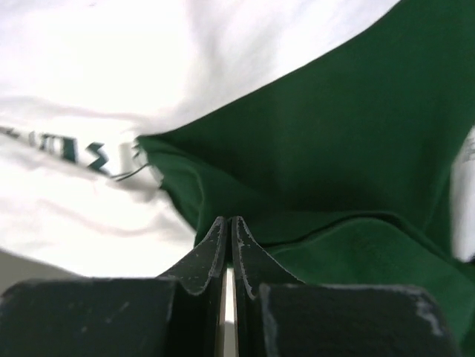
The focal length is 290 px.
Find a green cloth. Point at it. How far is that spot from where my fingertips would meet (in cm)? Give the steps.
Where the fingertips would meet: at (230, 220), depth ≈ 14.9 cm
Green cloth: at (332, 159), depth ≈ 20.6 cm
Ahead = object depth - fingertip depth = 20.6 - 14.9 = 5.7 cm
Right of the fingertips ≈ 7.1 cm
Down from the fingertips ≈ -3.5 cm
Straight-line distance = √(ahead² + right² + down²) = √(5.7² + 7.1² + (-3.5)²) = 9.8 cm
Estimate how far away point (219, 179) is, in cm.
20.9
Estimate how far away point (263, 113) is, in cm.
21.1
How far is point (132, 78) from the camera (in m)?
0.22
